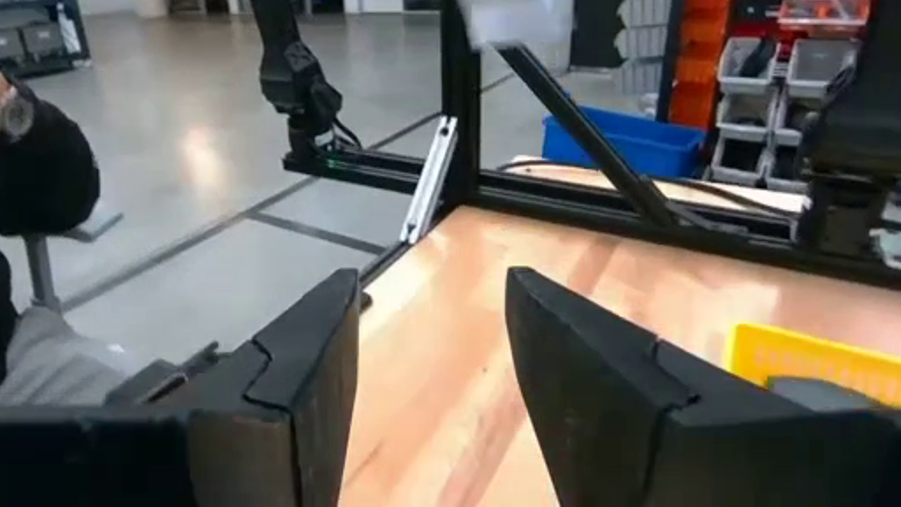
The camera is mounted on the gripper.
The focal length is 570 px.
For the fingertips to be even with the yellow bin located at column 769, row 351, the arm must advance 19.7 cm.
The off-center distance of the yellow bin located at column 769, row 351 from the gripper centerline is 23.3 cm to the right.
